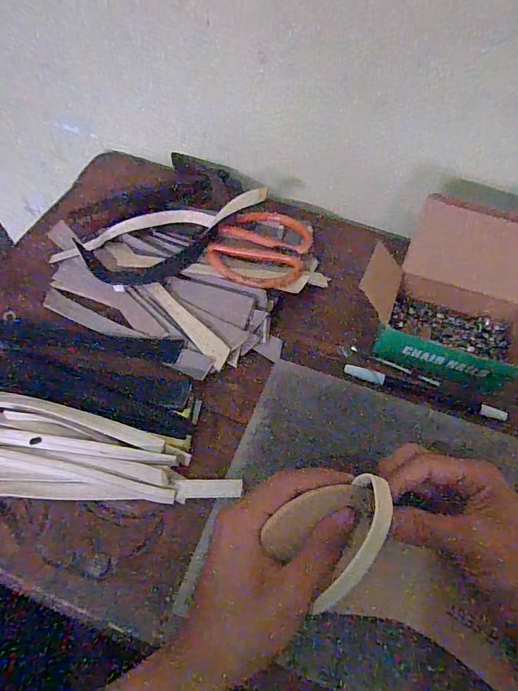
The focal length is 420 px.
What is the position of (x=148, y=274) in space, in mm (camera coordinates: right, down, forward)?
(-107, -69, 410)

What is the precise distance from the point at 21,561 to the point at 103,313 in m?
0.217

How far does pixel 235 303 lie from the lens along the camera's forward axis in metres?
0.394

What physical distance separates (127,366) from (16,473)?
121 mm

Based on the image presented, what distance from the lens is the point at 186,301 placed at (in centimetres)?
39.9

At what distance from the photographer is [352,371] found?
1.252 ft

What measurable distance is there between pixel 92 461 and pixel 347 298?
28.1cm

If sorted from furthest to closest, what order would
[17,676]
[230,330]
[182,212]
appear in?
[182,212] → [230,330] → [17,676]

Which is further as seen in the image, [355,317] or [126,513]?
[355,317]

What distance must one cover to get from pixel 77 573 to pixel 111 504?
52 mm

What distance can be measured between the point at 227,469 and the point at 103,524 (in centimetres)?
10.4

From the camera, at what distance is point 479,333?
398mm

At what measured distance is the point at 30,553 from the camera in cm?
30.4

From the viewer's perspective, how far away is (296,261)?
15.96 inches

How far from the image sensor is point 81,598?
29.7cm

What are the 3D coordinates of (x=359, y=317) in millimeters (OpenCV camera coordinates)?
(101, -28, 420)

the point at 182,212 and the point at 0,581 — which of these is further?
the point at 182,212

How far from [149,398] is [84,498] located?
0.305 feet

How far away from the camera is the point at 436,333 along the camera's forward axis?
401 mm

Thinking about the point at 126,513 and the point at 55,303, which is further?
the point at 55,303

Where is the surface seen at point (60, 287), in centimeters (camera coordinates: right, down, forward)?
(-19.9, -5.8, 42.3)

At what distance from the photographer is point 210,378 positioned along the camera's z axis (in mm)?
373

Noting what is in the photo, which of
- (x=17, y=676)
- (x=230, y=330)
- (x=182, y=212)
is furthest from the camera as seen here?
(x=182, y=212)
